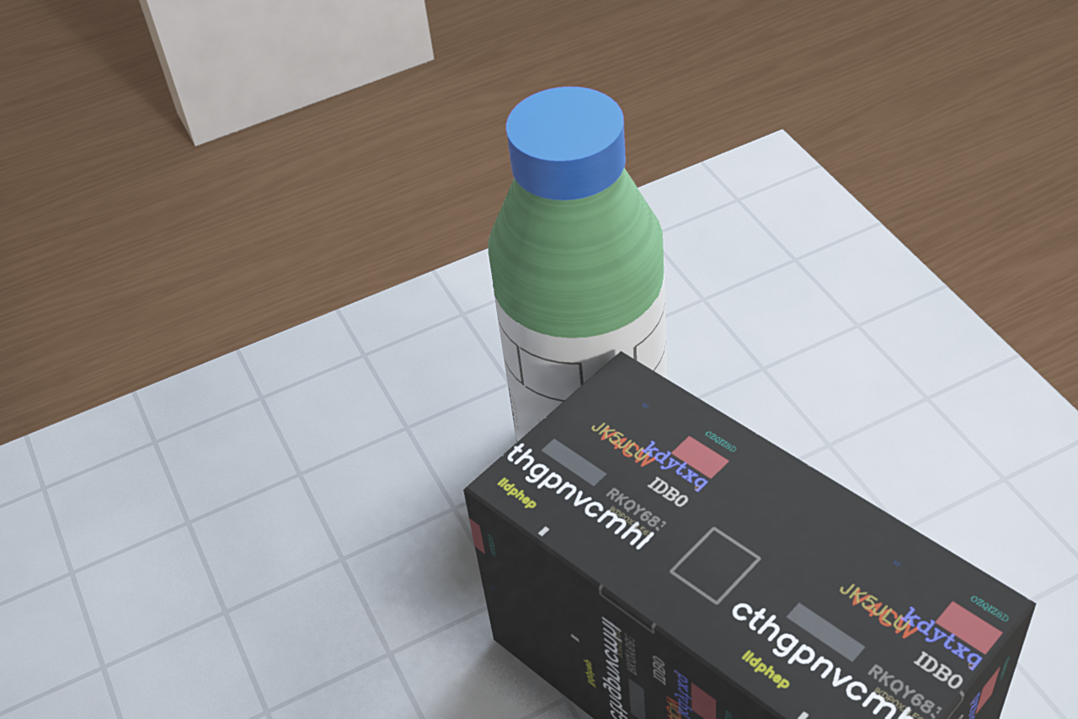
| Distance (the bottle at pixel (x=573, y=253), pixel (x=717, y=666)) (inches) | 4.5 |
| far object the bottle at pixel (x=573, y=253) vs pixel (x=922, y=130) | pixel (x=922, y=130) |
| pixel (x=688, y=447) depth estimate (inches) | 14.4 |
| distance from pixel (x=688, y=447) to pixel (x=31, y=488) (inches) | 9.2 |
| pixel (x=717, y=666) depth (from camera) (inches) | 12.7 |
| sensor-to-pixel (x=31, y=488) distance (inches) | 18.5 |
| farther from lens, pixel (x=534, y=205) or pixel (x=851, y=136) | pixel (x=851, y=136) |
| pixel (x=600, y=695) range from camera (inches) | 15.0 |
